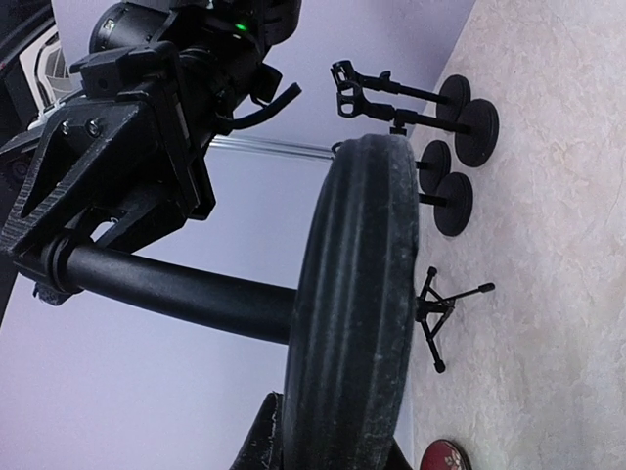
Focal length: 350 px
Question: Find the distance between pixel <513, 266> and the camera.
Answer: Roughly 40.0 cm.

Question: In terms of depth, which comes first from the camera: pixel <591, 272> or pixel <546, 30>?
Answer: Pixel <591, 272>.

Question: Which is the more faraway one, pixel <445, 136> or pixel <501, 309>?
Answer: Pixel <445, 136>.

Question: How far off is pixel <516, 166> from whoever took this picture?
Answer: Roughly 40.7 cm.

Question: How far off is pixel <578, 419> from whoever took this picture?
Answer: Roughly 23.9 cm.

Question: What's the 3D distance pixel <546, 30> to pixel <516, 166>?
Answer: Roughly 19.6 cm.

